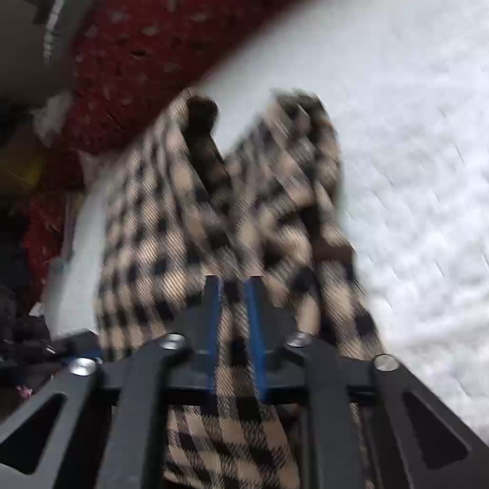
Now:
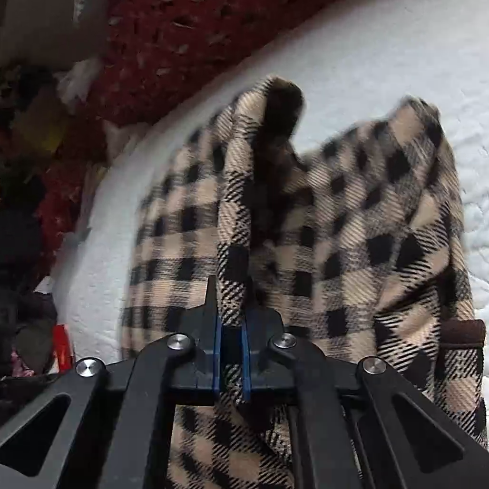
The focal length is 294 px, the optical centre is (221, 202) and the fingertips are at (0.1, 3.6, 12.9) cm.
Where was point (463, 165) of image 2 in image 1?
[347, 138]
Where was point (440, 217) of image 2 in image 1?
[326, 182]
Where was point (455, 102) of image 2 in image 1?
[341, 88]
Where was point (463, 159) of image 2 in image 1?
[347, 134]
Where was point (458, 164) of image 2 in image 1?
[342, 138]
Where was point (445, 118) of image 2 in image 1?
[332, 102]
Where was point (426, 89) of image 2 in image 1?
[319, 82]
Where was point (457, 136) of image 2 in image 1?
[344, 117]
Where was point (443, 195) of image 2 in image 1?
[327, 164]
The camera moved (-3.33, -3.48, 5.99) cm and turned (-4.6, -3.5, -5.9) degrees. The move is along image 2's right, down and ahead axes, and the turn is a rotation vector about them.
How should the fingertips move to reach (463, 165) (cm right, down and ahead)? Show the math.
In image 1: (347, 138)
Lens distortion: too large to triangulate
Depth ≈ 12.4 cm
Right of the camera ≈ 13.7 cm
Down from the camera ≈ -2.1 cm
From the fingertips = (right, down, depth) - fingertips = (13.7, -2.1, 12.4) - (0.1, 3.6, 12.9) = (13.6, -5.7, -0.5) cm
Would closing now pinch that exact spot? no
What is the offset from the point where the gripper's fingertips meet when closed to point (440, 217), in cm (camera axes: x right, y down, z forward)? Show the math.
In image 1: (326, 182)
Lens distortion: too large to triangulate
Depth ≈ 10.9 cm
Right of the camera ≈ 10.2 cm
Down from the camera ≈ 0.7 cm
From the fingertips = (right, down, depth) - fingertips = (10.2, 0.7, 10.9) - (0.1, 3.6, 12.9) = (10.1, -2.9, -2.0) cm
Would closing now pinch that exact spot? no
